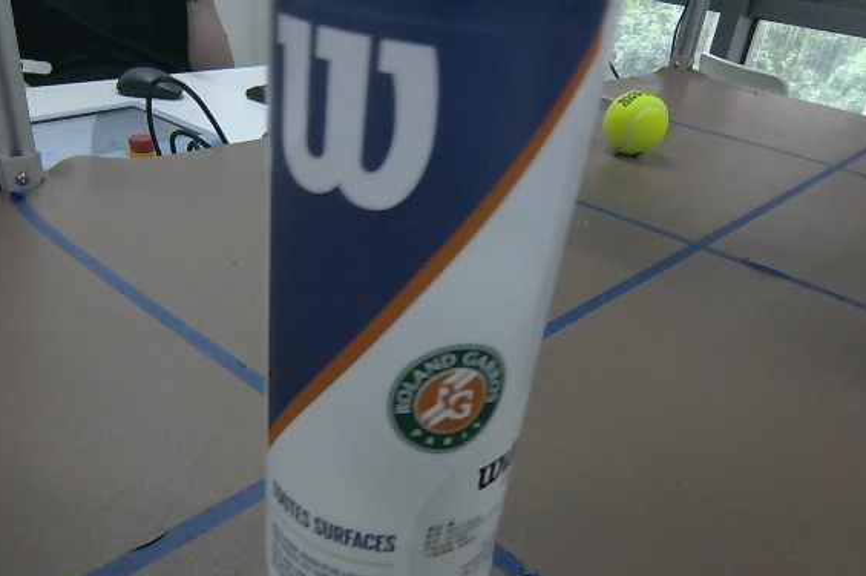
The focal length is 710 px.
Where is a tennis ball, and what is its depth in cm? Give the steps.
Position in the image: (636, 118)
Endpoints: (604, 123), (667, 123)
Size in the image = 667 − 604 = 63 px
True size ≈ 6.6 cm
Depth = focal length × true size ÷ size in the image = 710 × 6.6 ÷ 63 = 74.4 cm
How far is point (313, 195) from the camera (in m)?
0.146
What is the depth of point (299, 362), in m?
0.170
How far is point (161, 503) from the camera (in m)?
0.291
